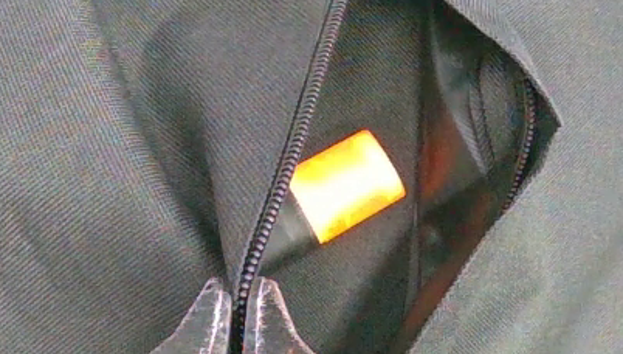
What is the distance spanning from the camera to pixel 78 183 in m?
0.182

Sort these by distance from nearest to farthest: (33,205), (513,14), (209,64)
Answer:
(33,205)
(209,64)
(513,14)

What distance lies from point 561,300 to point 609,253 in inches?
1.21

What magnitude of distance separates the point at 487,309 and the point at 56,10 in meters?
0.165

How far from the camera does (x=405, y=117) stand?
0.249 m

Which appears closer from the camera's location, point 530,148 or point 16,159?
point 16,159

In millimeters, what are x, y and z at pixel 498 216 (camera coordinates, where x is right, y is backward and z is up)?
(64, -233, -14)

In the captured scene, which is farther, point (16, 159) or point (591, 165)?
point (591, 165)

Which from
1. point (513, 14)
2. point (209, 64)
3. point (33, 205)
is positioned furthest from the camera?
point (513, 14)

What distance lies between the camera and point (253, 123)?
18.7 centimetres

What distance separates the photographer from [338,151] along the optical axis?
0.232m

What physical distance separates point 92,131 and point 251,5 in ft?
0.218

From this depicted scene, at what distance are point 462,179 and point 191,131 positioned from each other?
0.329ft

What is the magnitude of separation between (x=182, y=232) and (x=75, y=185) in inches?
1.27

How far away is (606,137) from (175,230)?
166 mm

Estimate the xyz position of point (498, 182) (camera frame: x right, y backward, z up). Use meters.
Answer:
(0.065, -0.240, -0.002)

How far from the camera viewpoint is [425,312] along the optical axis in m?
0.228

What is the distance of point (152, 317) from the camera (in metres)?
0.183

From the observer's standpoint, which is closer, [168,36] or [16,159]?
[16,159]

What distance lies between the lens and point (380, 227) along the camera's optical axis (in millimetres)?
240

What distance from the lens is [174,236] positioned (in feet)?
0.603

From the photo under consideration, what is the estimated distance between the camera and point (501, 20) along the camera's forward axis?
23.5 cm

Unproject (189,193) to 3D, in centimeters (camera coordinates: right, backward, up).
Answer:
(-3.6, -19.5, -0.5)
